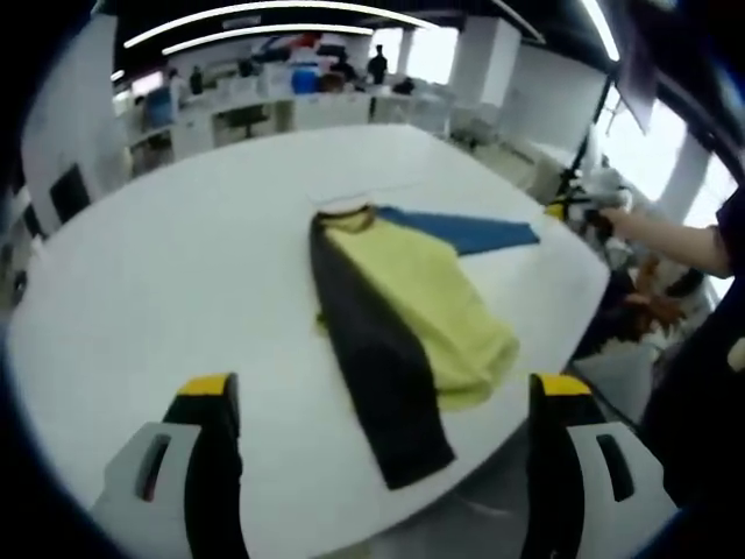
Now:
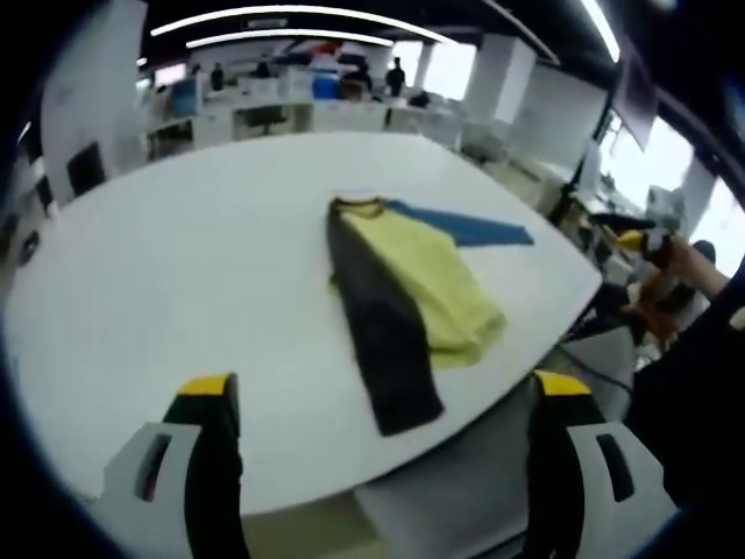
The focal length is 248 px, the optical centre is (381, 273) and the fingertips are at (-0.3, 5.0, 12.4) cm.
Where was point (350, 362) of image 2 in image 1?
[348, 411]
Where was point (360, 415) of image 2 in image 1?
[363, 468]
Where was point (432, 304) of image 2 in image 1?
[435, 338]
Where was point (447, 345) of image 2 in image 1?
[456, 385]
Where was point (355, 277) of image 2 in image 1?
[346, 312]
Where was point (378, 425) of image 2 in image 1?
[384, 479]
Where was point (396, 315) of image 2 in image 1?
[396, 354]
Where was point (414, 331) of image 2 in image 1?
[419, 372]
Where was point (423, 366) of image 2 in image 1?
[430, 411]
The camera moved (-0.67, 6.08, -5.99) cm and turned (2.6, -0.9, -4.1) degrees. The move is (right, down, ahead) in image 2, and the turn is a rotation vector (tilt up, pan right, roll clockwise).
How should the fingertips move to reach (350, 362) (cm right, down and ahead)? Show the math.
Same point in image 1: (348, 411)
Lens distortion: too large to triangulate
Depth ≈ 31.1 cm
Right of the camera ≈ -4.1 cm
Down from the camera ≈ 11.8 cm
From the fingertips = (right, down, depth) − fingertips = (-4.1, 11.8, 31.1) − (-0.3, 5.0, 12.4) = (-3.8, 6.8, 18.7) cm
Is that point where the fingertips would close? no
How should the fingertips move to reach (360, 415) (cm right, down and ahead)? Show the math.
Same point in image 1: (363, 468)
Lens distortion: too large to triangulate
Depth ≈ 26.3 cm
Right of the camera ≈ -2.6 cm
Down from the camera ≈ 17.1 cm
From the fingertips = (right, down, depth) − fingertips = (-2.6, 17.1, 26.3) − (-0.3, 5.0, 12.4) = (-2.3, 12.1, 13.9) cm
Is that point where the fingertips would close? no
